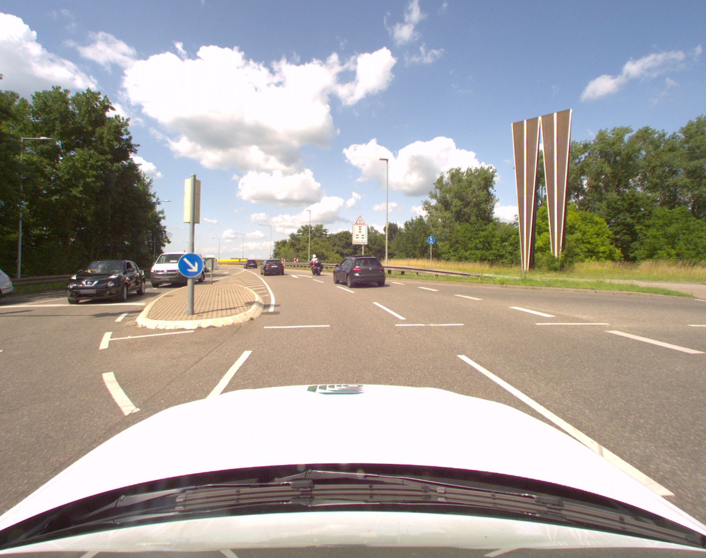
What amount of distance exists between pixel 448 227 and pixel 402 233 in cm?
1458

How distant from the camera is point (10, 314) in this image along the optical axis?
949cm

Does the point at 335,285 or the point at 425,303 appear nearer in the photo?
the point at 425,303

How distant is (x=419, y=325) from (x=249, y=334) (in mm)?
3550

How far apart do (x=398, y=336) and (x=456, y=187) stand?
256 feet

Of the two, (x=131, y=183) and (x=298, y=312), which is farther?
(x=131, y=183)

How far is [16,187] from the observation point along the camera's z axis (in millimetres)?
14752

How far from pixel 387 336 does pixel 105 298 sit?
34.3ft

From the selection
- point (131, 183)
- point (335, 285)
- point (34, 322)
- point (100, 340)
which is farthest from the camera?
point (131, 183)

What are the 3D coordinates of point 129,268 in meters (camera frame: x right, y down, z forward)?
(-9.53, -0.44, 14.00)

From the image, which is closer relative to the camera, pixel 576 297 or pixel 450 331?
pixel 450 331

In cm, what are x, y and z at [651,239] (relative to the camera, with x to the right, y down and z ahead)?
(3989, -540, 4874)

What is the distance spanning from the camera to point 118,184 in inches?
944

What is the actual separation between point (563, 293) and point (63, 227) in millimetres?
30524

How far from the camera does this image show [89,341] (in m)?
6.14

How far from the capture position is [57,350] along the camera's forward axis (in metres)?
5.45

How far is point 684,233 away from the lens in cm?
4909

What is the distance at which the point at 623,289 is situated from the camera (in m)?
13.1

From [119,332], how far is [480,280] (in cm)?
1417

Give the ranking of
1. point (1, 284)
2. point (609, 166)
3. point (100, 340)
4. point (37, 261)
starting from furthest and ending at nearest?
1. point (609, 166)
2. point (37, 261)
3. point (1, 284)
4. point (100, 340)

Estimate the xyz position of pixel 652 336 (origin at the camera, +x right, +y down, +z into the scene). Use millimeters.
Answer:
(5268, 979, 6538)

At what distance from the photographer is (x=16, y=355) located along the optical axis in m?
5.16

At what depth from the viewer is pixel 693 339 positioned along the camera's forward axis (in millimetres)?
6279
